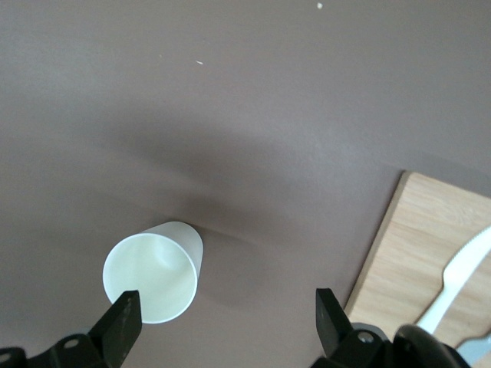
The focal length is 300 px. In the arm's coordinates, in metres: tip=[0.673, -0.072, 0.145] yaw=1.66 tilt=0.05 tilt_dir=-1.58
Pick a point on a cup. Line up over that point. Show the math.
Cup: pixel (156, 262)
Spot straight below the gripper: (243, 227)
Error right in the picture ≈ -0.092 m
Error up in the picture ≈ -0.036 m
Picture right, in the arm's axes = (cos(yaw), sin(yaw)) = (cos(1.66), sin(1.66)) = (-0.089, 0.996)
Picture up, in the arm's axes = (-sin(yaw), cos(yaw)) = (-0.996, -0.089)
Move = error right · picture right + error up · picture up = -0.092 · (-0.089, 0.996) + (-0.036) · (-0.996, -0.089) = (0.044, -0.088) m
Goal = tip + move = (0.673, -0.072) + (0.044, -0.088) = (0.717, -0.160) m
Length of the move = √(0.044² + (-0.088)²) = 0.098 m
Lined up before moving (within 0.02 m)? 0.098 ≥ 0.02, so no
